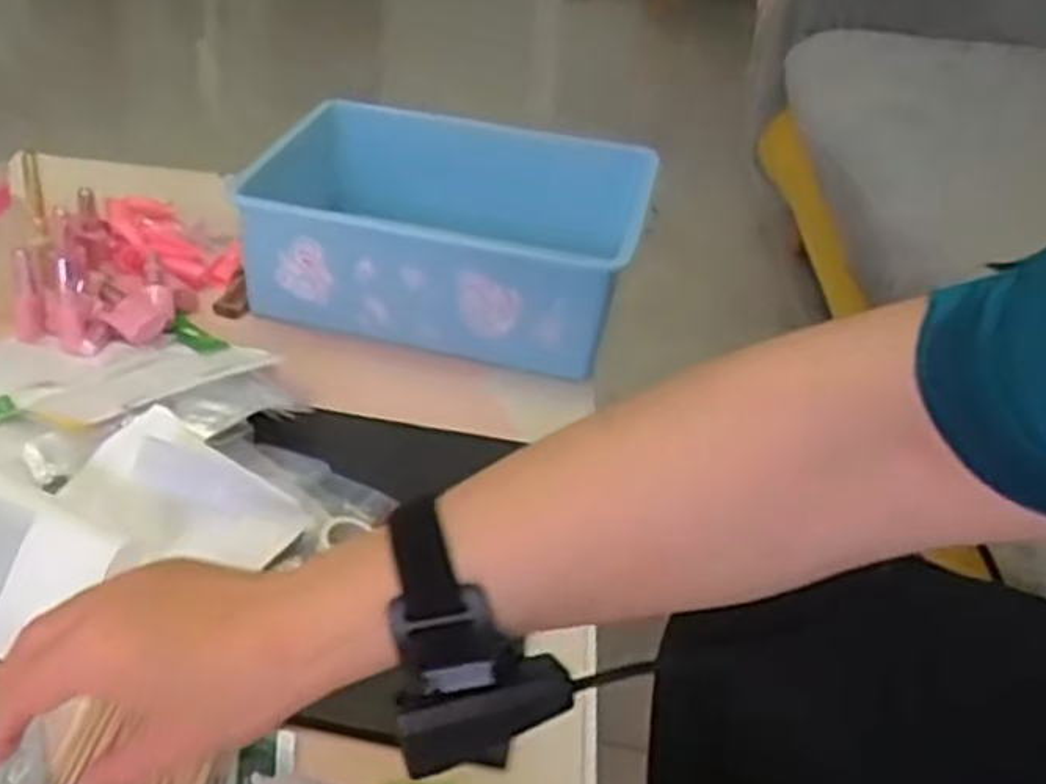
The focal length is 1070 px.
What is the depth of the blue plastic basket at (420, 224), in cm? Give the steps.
Edges: (231, 194), (627, 267)
Real size: about 33.4 cm
Size in the image = sqrt((627 - 231)^2 + (267 - 194)^2) = 403 px
Depth = focal length * real size / size in the image = 1070 * 33.4 / 403 = 88.7 cm
